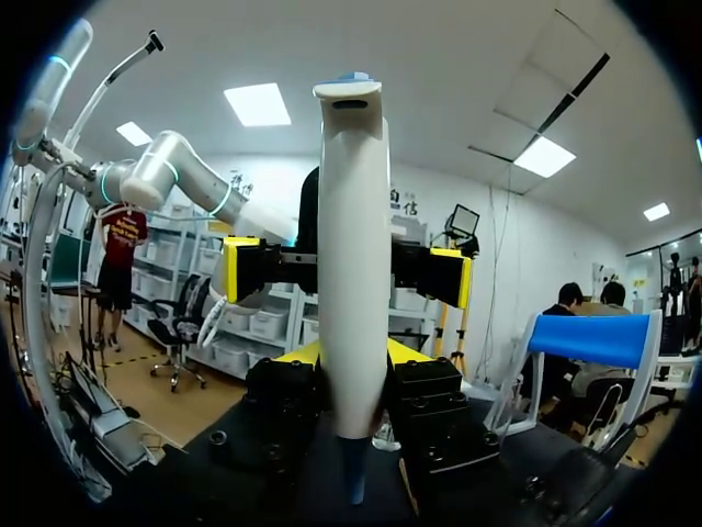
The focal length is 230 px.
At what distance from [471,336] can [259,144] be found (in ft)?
11.170

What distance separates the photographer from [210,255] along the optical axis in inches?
72.43

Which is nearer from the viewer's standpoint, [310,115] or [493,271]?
[310,115]

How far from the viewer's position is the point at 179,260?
73.13 inches

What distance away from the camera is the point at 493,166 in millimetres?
2200

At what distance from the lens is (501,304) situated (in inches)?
90.65

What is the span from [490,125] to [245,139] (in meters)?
2.776

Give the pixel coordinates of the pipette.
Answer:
[353, 276]

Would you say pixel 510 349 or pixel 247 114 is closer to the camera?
pixel 247 114

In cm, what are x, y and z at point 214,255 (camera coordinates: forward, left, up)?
(184.0, 129.0, 2.0)

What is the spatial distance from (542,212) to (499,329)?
72.41 inches

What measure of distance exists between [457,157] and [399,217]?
3.223 ft

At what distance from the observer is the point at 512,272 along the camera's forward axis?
2371 millimetres

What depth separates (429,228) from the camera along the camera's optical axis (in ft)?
8.094

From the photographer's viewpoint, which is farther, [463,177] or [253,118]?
[463,177]

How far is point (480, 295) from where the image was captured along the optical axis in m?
2.314

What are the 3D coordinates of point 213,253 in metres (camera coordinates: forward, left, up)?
(1.839, 1.304, 0.040)

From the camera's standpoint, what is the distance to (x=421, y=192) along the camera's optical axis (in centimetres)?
254.8
